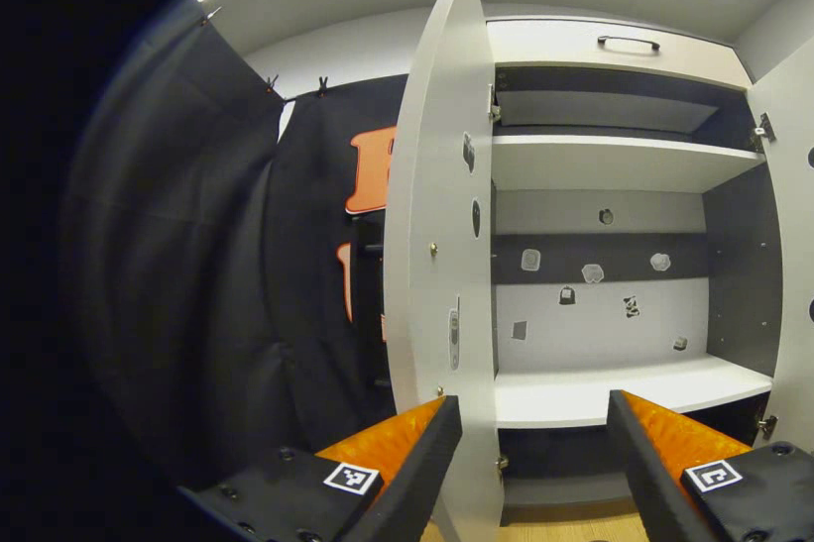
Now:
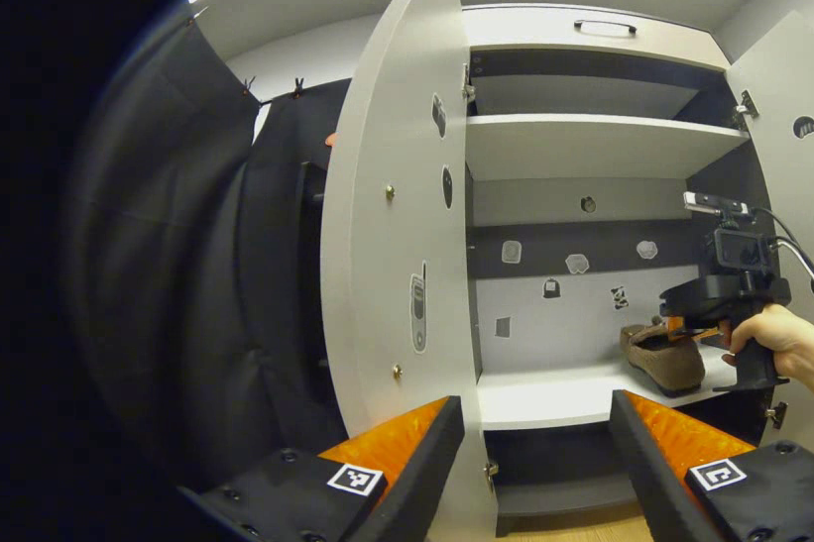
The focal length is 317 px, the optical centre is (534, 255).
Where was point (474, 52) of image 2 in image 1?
[499, 68]
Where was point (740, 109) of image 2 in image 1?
[758, 131]
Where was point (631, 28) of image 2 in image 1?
[654, 45]
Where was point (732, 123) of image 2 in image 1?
[749, 144]
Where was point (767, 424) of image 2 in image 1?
[759, 434]
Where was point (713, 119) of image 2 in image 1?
[731, 138]
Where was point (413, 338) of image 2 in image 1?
[451, 361]
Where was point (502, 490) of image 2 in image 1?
[508, 483]
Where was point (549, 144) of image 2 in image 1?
[571, 162]
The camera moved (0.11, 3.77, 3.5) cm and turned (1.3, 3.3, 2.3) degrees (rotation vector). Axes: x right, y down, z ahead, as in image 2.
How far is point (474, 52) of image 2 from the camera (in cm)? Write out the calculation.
Same point in image 1: (499, 68)
Lens distortion: too large to triangulate
Estimated depth ~ 44.0 cm
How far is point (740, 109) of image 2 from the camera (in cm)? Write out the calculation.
Same point in image 1: (758, 131)
Lens distortion: too large to triangulate
Estimated depth ~ 42.9 cm
